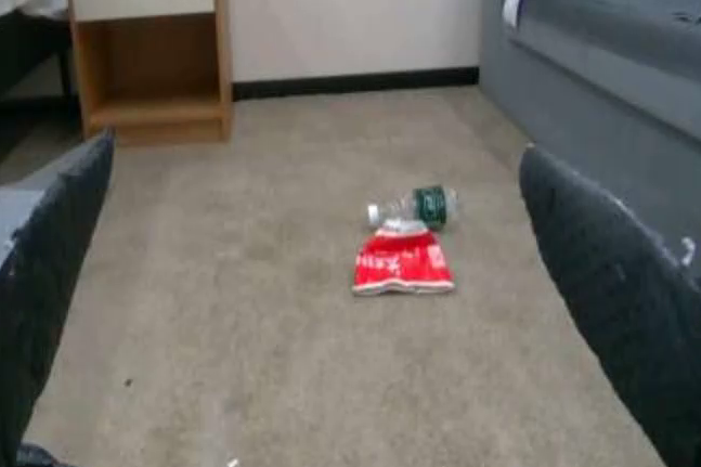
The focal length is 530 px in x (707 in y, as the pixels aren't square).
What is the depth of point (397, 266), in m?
0.919
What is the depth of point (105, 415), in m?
0.713
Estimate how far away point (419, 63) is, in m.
1.792
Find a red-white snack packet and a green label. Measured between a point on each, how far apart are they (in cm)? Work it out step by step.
Red-white snack packet: at (401, 261), depth ~ 92.5 cm
Green label: at (429, 198), depth ~ 103.9 cm
Difference across the image ~ 11.2 cm
Depth difference = 103.9 - 92.5 = 11.4 cm
Distance = sqrt(difference across the image**2 + depth difference**2) = sqrt(11.2**2 + 11.4**2) = 16.0 cm
